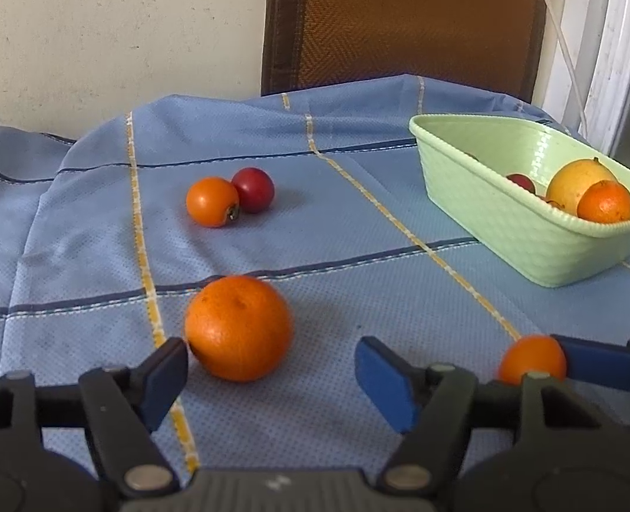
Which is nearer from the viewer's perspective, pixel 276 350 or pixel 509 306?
pixel 276 350

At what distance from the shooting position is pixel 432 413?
0.267 ft

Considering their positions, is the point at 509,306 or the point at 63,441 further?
the point at 509,306

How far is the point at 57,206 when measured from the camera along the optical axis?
0.814ft

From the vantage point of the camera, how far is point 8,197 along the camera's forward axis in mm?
254

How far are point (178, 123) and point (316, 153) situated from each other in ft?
0.396

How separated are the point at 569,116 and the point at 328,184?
1.448ft

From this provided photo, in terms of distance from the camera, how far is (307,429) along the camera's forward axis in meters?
0.146

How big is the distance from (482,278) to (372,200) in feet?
0.320

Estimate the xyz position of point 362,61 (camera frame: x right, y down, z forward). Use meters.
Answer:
(0.051, -0.196, 0.415)

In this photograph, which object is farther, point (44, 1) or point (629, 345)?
point (44, 1)

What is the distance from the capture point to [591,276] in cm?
24.5

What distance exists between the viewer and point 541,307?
0.216 meters

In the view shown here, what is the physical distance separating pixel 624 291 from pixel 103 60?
1.505ft

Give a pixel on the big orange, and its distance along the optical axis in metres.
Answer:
(239, 328), 0.146 metres

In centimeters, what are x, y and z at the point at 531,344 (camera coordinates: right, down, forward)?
(8.8, 3.6, 15.9)

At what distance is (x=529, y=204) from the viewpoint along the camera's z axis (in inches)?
8.00

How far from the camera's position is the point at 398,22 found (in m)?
0.401
